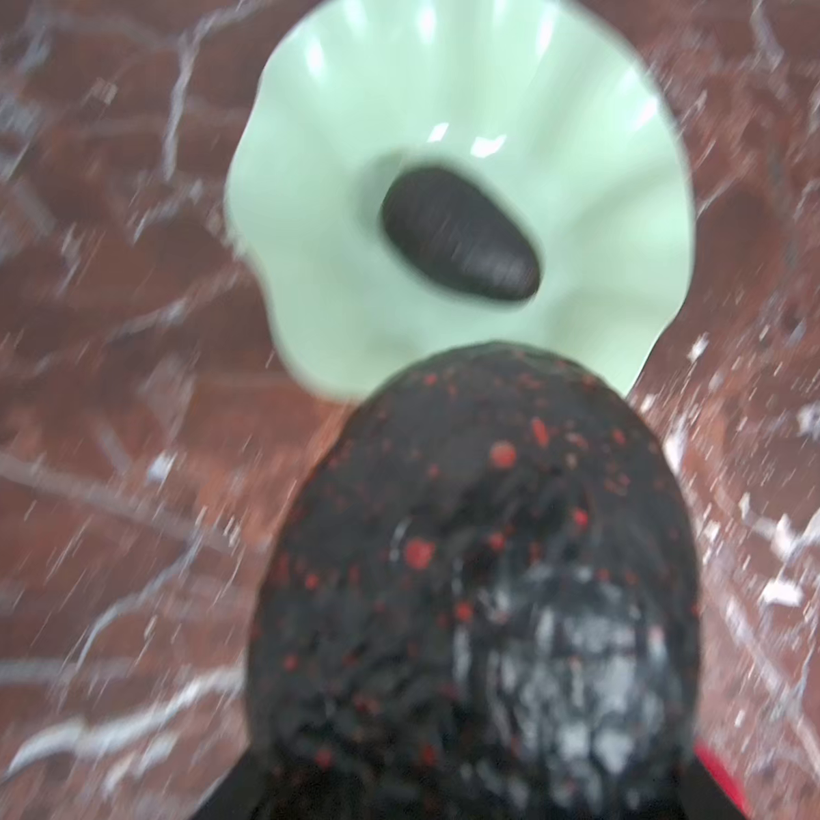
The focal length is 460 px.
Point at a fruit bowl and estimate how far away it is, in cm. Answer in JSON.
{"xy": [502, 89], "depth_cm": 26.6}
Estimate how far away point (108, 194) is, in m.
0.260
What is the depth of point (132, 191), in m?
0.262
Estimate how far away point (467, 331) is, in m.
0.277
